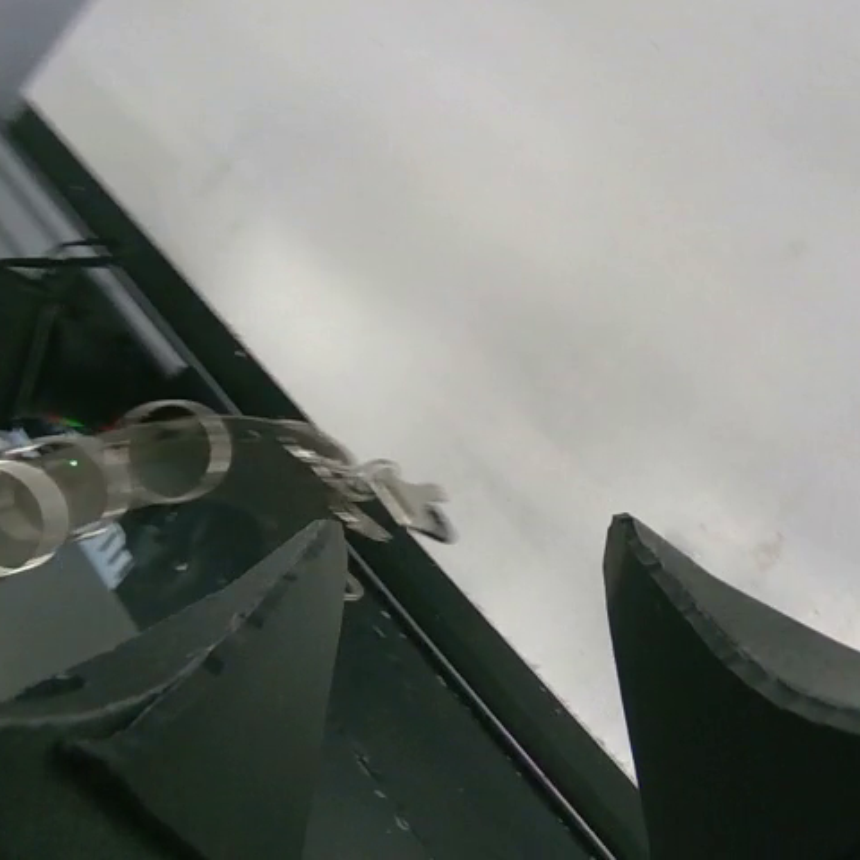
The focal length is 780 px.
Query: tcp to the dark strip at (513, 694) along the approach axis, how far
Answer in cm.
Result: 5.9 cm
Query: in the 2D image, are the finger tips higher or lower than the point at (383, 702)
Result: higher
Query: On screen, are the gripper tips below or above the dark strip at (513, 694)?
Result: above
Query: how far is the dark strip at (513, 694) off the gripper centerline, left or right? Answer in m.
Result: 0.017 m to the right
